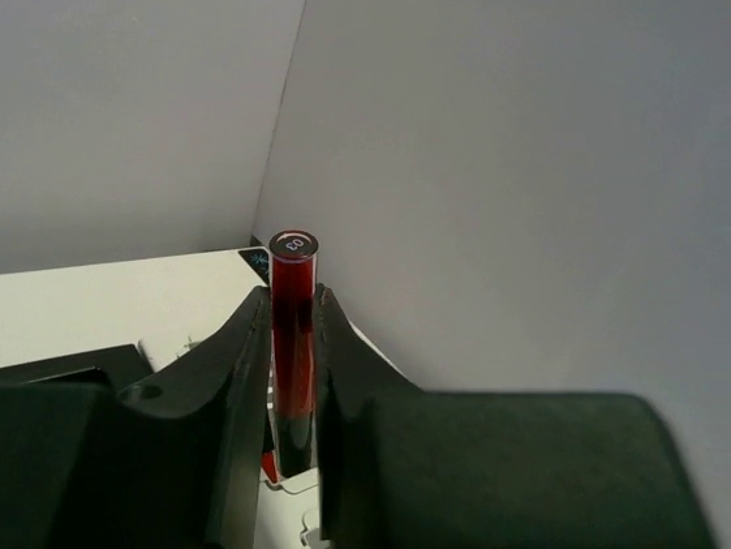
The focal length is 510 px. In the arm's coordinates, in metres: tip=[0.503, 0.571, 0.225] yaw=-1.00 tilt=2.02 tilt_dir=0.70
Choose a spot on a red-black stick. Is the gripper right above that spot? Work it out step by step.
Red-black stick: at (291, 327)
Spot straight below the gripper: (292, 300)
Error right in the picture ≈ 0.000 m
Error up in the picture ≈ -0.005 m
Picture right, in the arm's axes = (cos(yaw), sin(yaw)) = (cos(-1.00), sin(-1.00)) = (0.540, -0.841)
Picture up, in the arm's axes = (-sin(yaw), cos(yaw)) = (0.841, 0.540)
Move = error right × picture right + error up × picture up = 0.000 × (0.540, -0.841) + (-0.005) × (0.841, 0.540) = (-0.004, -0.003) m
Goal = tip + move = (0.503, 0.571) + (-0.004, -0.003) = (0.499, 0.568) m
Distance to move = √((-0.004)² + (-0.003)²) = 0.005 m
Lined up (within 0.02 m)? 0.005 < 0.02, so yes
